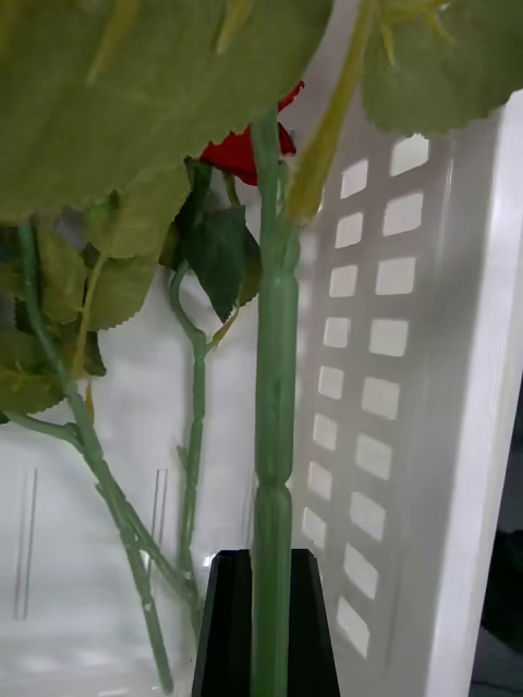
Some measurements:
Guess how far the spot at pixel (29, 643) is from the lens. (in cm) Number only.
19.5
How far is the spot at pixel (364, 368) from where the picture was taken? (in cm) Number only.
19.4
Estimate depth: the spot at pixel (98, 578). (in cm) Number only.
20.3
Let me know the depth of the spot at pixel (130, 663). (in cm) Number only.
20.3
